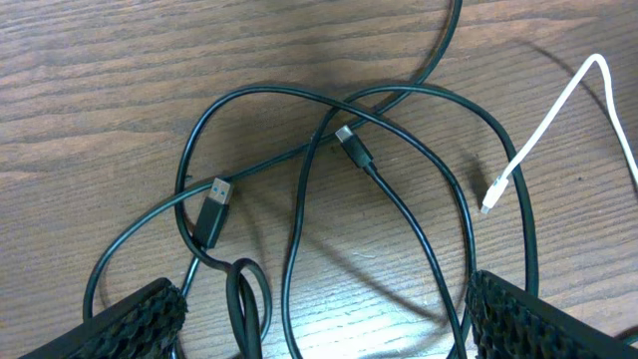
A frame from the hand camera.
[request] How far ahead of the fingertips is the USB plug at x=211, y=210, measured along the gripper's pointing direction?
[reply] about 8.5 centimetres
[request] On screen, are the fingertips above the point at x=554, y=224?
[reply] no
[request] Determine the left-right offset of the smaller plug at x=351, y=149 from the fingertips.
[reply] 1.7 centimetres to the right
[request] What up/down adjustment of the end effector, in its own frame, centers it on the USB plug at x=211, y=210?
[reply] 2.3 centimetres down
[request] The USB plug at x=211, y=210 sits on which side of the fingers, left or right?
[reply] left
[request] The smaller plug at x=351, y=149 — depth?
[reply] about 18.1 centimetres
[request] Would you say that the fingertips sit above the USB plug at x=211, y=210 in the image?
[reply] no
